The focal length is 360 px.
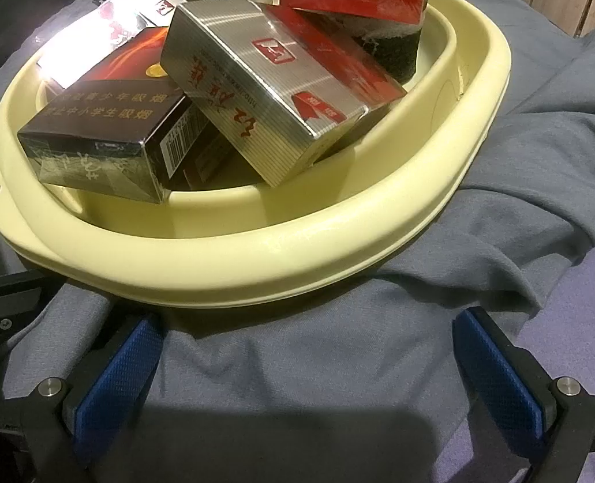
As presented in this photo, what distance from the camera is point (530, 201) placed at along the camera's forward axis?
4.35 inches

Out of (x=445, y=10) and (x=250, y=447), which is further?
(x=445, y=10)

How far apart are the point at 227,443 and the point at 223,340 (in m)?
0.034

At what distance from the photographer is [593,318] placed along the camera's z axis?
96 mm

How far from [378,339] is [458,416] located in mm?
37

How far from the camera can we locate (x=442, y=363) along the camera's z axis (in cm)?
10.5

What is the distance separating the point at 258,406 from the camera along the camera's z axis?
4.03 inches

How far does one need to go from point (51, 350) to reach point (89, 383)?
3.2cm

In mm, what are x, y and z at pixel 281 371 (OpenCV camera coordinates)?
(-5, 41, 108)

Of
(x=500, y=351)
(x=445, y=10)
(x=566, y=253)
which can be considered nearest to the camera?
(x=500, y=351)

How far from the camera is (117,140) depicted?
0.086 meters

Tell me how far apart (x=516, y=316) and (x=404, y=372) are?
44mm

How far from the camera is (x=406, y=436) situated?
0.305 ft

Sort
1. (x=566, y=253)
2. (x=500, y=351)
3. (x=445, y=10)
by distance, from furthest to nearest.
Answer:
(x=445, y=10) > (x=566, y=253) > (x=500, y=351)

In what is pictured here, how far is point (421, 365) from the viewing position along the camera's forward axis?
10.6 centimetres

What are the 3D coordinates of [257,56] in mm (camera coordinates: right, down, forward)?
(-11, -51, 88)

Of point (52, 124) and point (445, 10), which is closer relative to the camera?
point (52, 124)

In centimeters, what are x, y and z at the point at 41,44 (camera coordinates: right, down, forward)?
(-27.9, -20.1, 26.5)

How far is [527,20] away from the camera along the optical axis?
0.235 meters

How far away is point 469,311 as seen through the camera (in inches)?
4.01

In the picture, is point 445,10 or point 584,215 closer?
point 584,215

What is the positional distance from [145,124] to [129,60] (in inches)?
1.98

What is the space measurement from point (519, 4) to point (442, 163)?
33.0 cm
